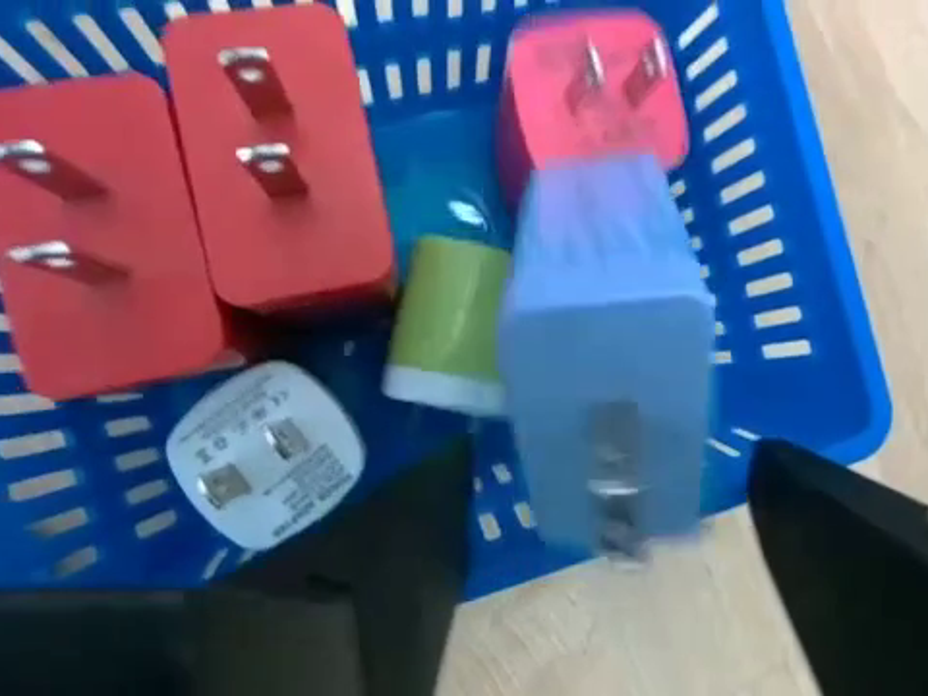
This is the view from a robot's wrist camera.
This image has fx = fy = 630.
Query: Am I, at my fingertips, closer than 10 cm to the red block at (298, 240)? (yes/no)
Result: Yes
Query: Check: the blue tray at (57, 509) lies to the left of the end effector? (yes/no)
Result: Yes
